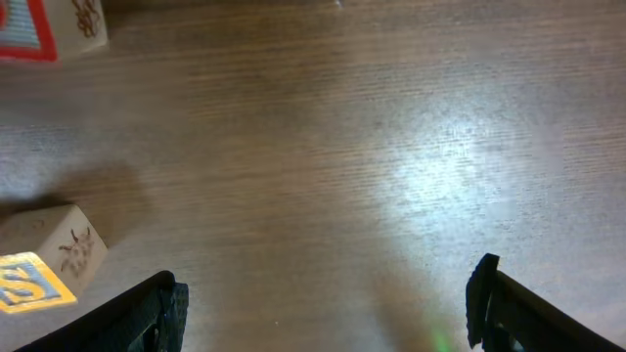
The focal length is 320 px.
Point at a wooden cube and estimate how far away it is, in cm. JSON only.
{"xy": [53, 248], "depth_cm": 12.7}
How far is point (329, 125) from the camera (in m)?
0.140
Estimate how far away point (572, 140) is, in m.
0.158
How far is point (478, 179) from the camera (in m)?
0.164
